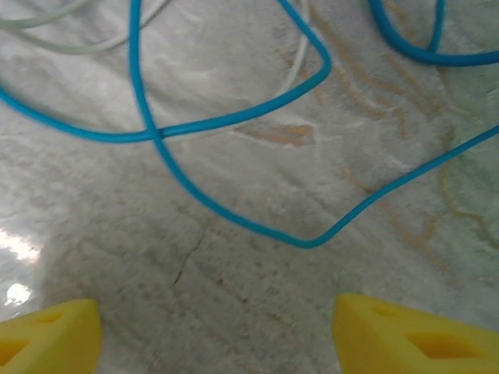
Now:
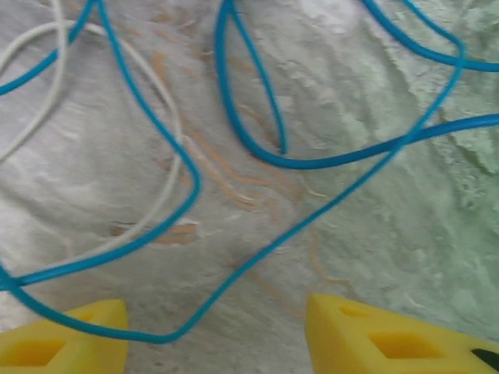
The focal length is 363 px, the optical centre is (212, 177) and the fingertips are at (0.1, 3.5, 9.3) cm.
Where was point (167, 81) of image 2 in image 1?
out of view
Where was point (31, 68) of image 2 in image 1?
out of view
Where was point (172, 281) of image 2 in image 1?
[282, 184]
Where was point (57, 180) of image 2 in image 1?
[177, 64]
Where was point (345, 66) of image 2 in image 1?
out of view
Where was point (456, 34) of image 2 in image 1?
out of view
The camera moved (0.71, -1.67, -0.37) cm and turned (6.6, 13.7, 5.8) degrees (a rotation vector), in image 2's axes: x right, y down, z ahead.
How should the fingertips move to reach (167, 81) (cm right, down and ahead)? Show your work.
Same point in image 1: out of view, so can't triangulate
Depth ≈ 10.2 cm
Right of the camera = (x - centre x) · depth / focal length = (167 - 212) · 10.2 / 363 = -1.3 cm
Down from the camera = (y - centre y) · depth / focal length = (81 - 177) · 10.2 / 363 = -2.7 cm
From the fingertips = (right, down, depth) - fingertips = (-1.3, -2.7, 10.2) - (0.1, 3.5, 9.3) = (-1.4, -6.2, 0.9) cm
Between the fingers? no
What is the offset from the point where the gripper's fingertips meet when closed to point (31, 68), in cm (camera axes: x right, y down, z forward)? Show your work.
Same point in image 1: out of view, so can't triangulate
Depth ≈ 8.5 cm
Right of the camera = (x - centre x) · depth / focal length = (31 - 212) · 8.5 / 363 = -4.2 cm
Down from the camera = (y - centre y) · depth / focal length = (68 - 177) · 8.5 / 363 = -2.6 cm
From the fingertips = (right, down, depth) - fingertips = (-4.2, -2.6, 8.5) - (0.1, 3.5, 9.3) = (-4.3, -6.1, -0.8) cm
Between the fingers? no
